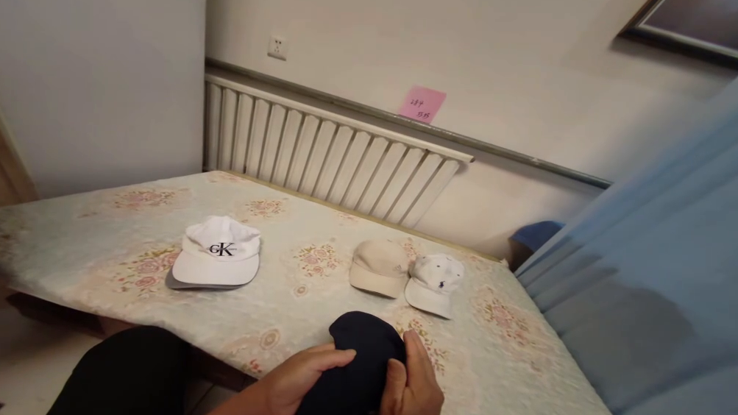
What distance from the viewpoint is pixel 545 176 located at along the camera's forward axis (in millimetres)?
1045

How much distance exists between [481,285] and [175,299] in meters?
0.94

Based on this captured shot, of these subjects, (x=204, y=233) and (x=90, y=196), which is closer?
(x=204, y=233)

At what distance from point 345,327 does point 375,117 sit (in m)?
0.99

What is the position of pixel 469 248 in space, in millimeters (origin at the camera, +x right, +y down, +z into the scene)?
(513, 286, 1243)

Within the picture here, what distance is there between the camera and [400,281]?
2.272ft

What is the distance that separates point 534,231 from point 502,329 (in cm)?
67.5

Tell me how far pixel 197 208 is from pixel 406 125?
880 mm

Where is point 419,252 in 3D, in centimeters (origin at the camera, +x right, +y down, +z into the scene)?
(20.4, 24.8, 96.8)

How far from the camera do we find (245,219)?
79.0 centimetres

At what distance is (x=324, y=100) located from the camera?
3.371 feet

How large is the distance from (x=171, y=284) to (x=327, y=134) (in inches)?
37.05

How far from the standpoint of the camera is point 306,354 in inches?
9.41

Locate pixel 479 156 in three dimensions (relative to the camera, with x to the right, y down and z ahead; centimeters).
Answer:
(44.8, -27.0, 104.3)

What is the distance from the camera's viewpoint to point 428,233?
1256 mm

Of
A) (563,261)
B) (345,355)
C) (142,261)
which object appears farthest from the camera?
(563,261)

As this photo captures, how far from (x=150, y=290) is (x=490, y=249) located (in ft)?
4.39

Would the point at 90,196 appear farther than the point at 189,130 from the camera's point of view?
No

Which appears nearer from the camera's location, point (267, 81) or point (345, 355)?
point (345, 355)

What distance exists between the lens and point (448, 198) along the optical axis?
1157mm

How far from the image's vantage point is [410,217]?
122.5cm

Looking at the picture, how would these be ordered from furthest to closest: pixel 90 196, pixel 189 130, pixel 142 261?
pixel 189 130 → pixel 90 196 → pixel 142 261

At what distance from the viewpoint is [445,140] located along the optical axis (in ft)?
3.34
